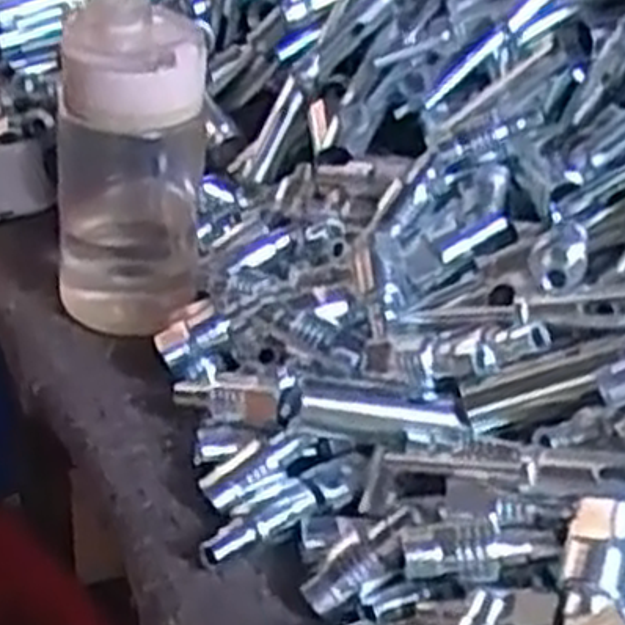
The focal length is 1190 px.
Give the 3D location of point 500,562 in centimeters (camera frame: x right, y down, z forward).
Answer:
(6.5, 8.8, 42.9)

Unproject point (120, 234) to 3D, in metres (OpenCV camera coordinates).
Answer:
(-0.099, -0.040, 0.608)

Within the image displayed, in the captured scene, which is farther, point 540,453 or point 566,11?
point 566,11

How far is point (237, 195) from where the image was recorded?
68.3cm

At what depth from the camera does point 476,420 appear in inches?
18.84

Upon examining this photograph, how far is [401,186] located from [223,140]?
0.181 m

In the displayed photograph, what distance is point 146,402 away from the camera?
1.821ft

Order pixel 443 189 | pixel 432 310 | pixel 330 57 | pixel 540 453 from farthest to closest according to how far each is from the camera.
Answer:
1. pixel 330 57
2. pixel 443 189
3. pixel 432 310
4. pixel 540 453

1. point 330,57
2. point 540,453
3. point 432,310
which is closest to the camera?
point 540,453

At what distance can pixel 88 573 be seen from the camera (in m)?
1.044

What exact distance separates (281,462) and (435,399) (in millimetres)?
68

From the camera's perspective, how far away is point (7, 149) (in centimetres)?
67.7

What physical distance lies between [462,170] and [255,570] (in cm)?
23.1

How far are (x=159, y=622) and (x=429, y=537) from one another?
0.379 feet

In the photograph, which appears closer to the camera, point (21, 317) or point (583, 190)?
point (583, 190)

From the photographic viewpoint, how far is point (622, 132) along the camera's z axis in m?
0.573

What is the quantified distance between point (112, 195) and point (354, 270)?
6.20 inches

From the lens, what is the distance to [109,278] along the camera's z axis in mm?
641

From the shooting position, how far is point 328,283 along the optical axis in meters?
0.555

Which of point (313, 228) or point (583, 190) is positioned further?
point (313, 228)

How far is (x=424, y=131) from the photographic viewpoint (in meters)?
0.638

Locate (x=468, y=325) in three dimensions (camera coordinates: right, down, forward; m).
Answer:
(0.064, 0.006, 0.509)

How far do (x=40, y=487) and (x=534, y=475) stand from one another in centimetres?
60.7
